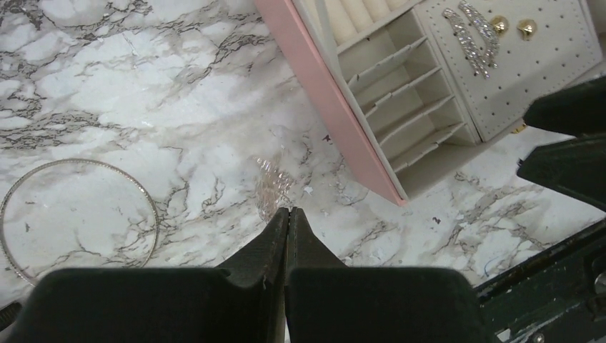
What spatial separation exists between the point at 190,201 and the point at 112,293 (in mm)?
230

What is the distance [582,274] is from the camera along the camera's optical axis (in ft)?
1.149

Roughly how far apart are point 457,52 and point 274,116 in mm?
137

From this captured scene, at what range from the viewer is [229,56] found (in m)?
0.236

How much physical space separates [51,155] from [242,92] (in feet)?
0.484

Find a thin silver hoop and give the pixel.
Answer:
[72,161]

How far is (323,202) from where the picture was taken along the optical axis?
0.273m

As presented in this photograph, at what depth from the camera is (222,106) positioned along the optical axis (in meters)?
0.242

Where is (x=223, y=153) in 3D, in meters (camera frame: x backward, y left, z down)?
(-0.249, 0.066, -0.017)

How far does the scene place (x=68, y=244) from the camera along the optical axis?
9.37 inches

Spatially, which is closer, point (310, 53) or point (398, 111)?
point (310, 53)

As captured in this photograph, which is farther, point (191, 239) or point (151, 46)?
point (191, 239)

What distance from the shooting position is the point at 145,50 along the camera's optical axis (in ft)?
0.737

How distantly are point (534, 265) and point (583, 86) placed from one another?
28.6 cm

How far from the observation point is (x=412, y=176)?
8.26 inches

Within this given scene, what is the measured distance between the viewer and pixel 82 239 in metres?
0.239

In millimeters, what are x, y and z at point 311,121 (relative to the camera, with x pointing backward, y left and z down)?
(-258, -5, -45)

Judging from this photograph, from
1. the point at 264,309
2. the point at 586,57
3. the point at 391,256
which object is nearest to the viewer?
the point at 264,309
